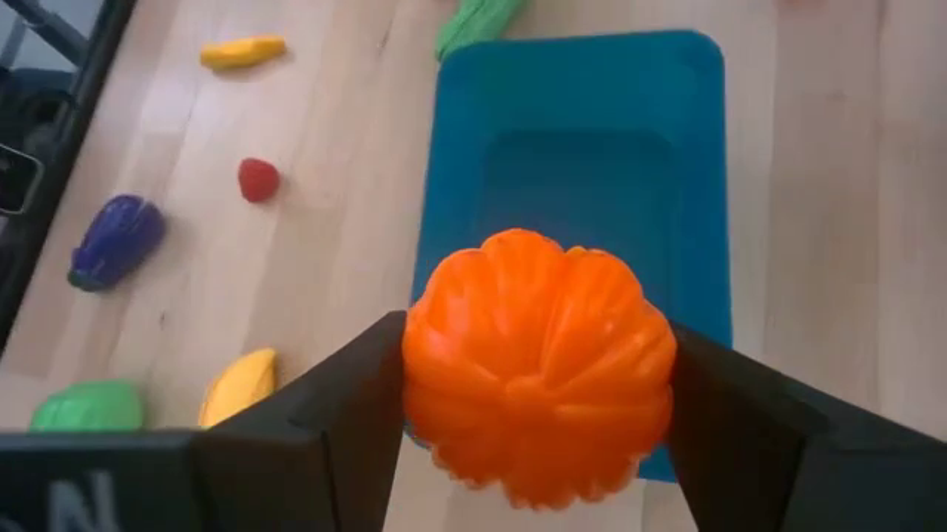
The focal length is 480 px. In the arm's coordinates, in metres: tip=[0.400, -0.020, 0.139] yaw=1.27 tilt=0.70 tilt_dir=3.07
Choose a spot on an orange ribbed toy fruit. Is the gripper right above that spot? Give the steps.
Orange ribbed toy fruit: at (536, 371)
Spot straight below the gripper: (517, 347)
Offset right in the picture ≈ 0.005 m
Offset up in the picture ≈ -0.008 m
Picture right, in the arm's axes = (cos(yaw), sin(yaw)) = (cos(1.27), sin(1.27)) = (0.296, 0.955)
Picture up, in the arm's axes = (-sin(yaw), cos(yaw)) = (-0.955, 0.296)
Move = offset right × picture right + offset up × picture up = 0.005 × (0.296, 0.955) + (-0.008) × (-0.955, 0.296) = (0.009, 0.002) m
Target = tip + move = (0.400, -0.020) + (0.009, 0.002) = (0.409, -0.018) m
Length of the move = √(0.009² + 0.002²) = 0.009 m
Lined up (within 0.02 m)? 0.009 < 0.02, so yes
